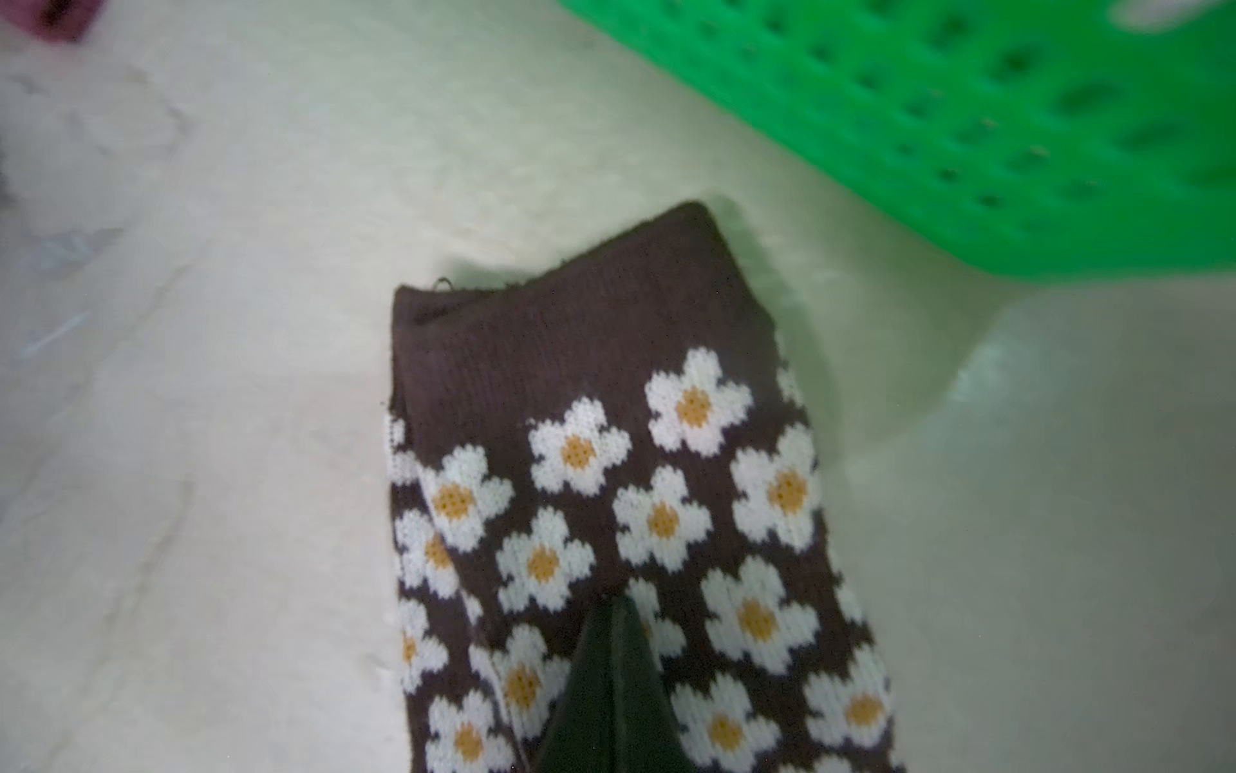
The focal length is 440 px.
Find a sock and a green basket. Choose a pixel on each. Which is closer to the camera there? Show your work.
Sock: pixel (602, 460), depth ≈ 9.2 cm
Green basket: pixel (1036, 133), depth ≈ 5.9 cm
Depths: 5.9 < 9.2
Closer: green basket
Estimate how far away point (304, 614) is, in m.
0.11
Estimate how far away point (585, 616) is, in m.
0.09
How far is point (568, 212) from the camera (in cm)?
10.5
